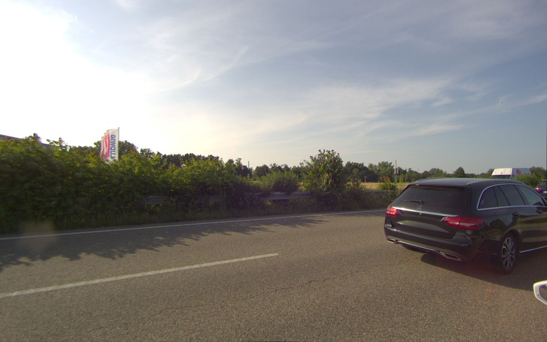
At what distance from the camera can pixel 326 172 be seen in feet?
41.3

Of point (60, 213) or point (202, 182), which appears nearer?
point (60, 213)

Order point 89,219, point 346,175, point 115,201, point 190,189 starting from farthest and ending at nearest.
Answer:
point 346,175, point 190,189, point 115,201, point 89,219

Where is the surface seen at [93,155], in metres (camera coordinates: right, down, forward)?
(-5.33, -0.49, 8.20)

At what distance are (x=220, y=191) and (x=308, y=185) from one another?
429 centimetres

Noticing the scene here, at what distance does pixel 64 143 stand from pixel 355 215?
880cm

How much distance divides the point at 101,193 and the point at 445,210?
8.60 metres

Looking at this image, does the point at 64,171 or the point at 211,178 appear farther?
the point at 211,178

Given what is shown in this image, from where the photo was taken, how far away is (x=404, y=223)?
3.56 meters

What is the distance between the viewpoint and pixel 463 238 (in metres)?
3.84

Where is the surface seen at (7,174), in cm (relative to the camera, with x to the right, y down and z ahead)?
(-686, 4, 718)

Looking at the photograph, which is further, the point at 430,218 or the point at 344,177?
the point at 344,177

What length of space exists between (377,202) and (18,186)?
8495 millimetres

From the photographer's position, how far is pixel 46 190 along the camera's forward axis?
705cm

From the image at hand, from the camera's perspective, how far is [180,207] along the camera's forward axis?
9.14 metres

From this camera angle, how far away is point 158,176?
9647 millimetres

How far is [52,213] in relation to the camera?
720 centimetres

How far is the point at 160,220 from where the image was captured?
8.13 meters

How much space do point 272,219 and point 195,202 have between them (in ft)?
9.43

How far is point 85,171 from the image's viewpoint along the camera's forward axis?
8.30 metres

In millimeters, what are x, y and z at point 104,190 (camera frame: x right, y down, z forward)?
(-5072, 492, 8317)

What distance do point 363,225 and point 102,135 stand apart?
37967 millimetres

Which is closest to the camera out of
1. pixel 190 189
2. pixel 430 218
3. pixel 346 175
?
pixel 430 218
